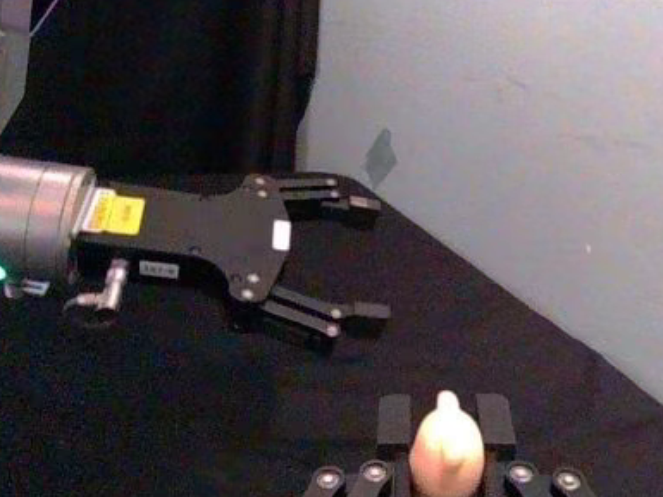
**Question:** How far back is the point at (438, 138) relative to the point at (638, 183), as seen by the camera, in centimetres?
**Answer:** 22.6 cm

**Question:** Find the distance between the point at (469, 224) and the camera. Measure in centimetres.
**Answer:** 67.4 cm

**Question:** Which is at a greater distance from the camera, the point at (272, 406) or the point at (381, 200)?
**Answer:** The point at (381, 200)

